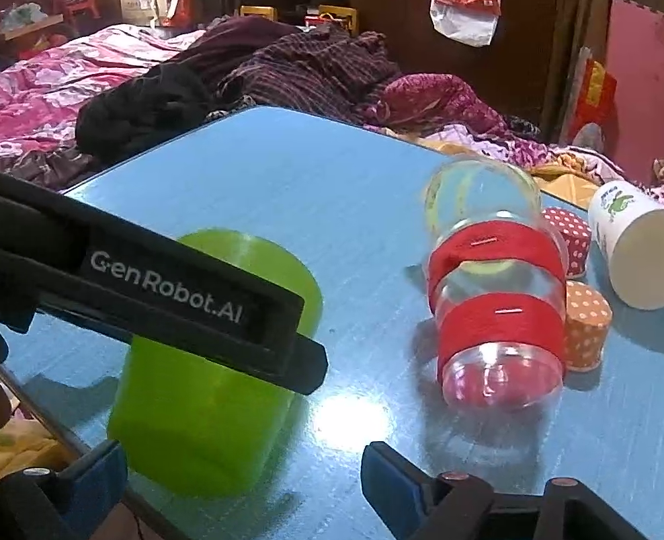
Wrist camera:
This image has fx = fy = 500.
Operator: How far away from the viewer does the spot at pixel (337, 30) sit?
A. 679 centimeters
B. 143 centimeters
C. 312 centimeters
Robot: B
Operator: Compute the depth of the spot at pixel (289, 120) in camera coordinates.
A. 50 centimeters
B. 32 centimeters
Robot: A
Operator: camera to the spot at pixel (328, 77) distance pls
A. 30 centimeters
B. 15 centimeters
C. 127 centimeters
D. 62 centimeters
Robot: C
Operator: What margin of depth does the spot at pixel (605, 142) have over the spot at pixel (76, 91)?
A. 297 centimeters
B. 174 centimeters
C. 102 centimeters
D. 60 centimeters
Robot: C
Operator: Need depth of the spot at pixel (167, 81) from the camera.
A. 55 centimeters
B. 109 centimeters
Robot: B
